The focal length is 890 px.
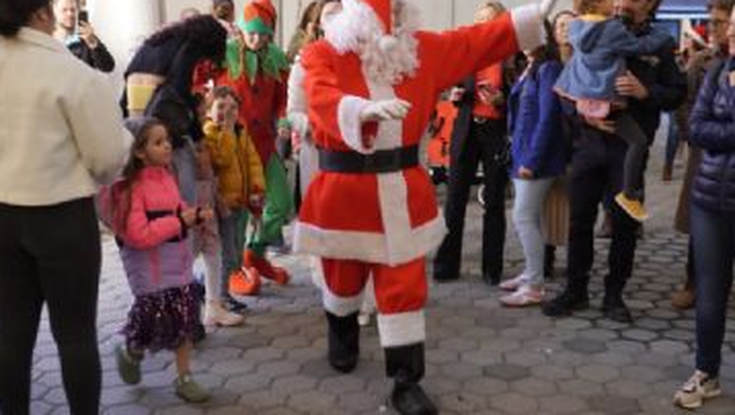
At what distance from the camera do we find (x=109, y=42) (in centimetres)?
567

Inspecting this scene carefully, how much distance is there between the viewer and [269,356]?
13.8ft

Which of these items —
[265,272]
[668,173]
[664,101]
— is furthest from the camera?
[668,173]

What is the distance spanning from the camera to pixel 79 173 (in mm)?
2820

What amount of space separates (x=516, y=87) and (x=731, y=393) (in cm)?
206

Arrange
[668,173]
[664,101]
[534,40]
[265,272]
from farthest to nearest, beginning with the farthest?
[668,173], [265,272], [664,101], [534,40]

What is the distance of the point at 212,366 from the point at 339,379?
0.60 m

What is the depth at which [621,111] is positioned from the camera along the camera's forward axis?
437cm

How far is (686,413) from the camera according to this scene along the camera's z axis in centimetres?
349

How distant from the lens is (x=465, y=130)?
5.18 metres

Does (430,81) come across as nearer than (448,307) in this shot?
Yes

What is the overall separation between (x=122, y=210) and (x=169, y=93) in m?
0.63

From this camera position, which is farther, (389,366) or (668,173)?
(668,173)

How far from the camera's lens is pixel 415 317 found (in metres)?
3.52

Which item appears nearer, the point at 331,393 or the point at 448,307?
the point at 331,393

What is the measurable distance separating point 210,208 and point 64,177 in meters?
1.05

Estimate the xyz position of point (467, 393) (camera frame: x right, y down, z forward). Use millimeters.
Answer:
(418, 775, 3752)

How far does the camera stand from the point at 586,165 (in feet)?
14.6

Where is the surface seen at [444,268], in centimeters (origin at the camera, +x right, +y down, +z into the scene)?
(47, 37, 543)

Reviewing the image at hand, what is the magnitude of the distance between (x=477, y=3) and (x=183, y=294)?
847 cm

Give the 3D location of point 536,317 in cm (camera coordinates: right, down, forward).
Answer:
(90, 58, 472)

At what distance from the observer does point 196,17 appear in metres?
4.07

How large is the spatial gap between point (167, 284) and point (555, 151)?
227cm
